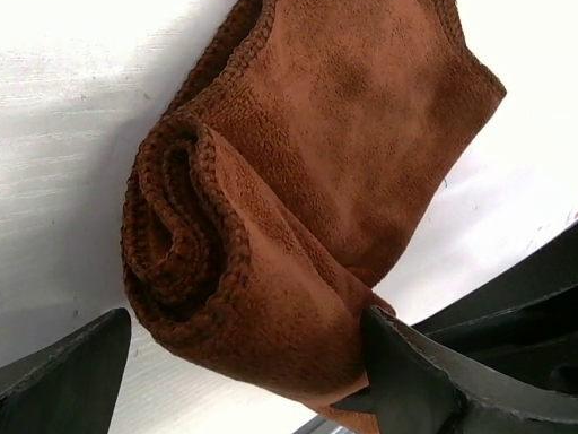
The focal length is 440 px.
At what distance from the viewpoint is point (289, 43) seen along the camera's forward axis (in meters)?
0.158

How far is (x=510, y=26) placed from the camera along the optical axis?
301mm

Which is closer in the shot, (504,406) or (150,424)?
(504,406)

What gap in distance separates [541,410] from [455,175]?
0.260 metres

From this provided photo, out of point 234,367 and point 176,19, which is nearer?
point 234,367

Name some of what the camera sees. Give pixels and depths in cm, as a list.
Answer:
- brown towel (353, 135): 19.3 cm

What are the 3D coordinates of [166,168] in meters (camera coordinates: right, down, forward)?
(-0.034, -0.013, 0.122)

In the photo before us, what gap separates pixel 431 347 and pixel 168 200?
7.6 cm

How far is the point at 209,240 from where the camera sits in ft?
0.369

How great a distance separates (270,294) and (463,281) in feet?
1.007

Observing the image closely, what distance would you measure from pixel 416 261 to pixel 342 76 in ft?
0.540

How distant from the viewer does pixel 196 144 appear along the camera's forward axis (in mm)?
120

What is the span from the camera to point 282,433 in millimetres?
251

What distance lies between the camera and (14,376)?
8.4cm

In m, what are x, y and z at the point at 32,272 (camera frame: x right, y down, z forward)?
(-0.078, 0.017, 0.129)

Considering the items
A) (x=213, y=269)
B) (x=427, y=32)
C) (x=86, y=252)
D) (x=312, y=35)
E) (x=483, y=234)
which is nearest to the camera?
(x=213, y=269)

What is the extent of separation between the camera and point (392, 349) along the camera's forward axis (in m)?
0.114

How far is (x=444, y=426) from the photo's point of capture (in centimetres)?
8.2
